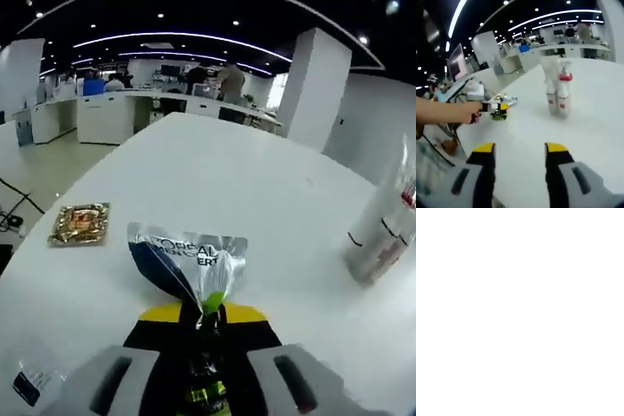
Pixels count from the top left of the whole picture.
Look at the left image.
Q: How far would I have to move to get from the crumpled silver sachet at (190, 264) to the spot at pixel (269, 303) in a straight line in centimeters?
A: 8.2 cm
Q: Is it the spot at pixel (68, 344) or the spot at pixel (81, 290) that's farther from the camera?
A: The spot at pixel (81, 290)
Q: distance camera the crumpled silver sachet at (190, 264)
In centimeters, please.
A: 11.0 cm
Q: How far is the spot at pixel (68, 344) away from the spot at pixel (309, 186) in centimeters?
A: 47.0 cm
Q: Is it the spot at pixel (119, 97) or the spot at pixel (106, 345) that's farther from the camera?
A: The spot at pixel (119, 97)
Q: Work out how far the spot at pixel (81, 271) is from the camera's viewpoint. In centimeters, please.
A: 11.6 cm
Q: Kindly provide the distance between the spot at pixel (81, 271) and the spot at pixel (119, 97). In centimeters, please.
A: 233.6 cm
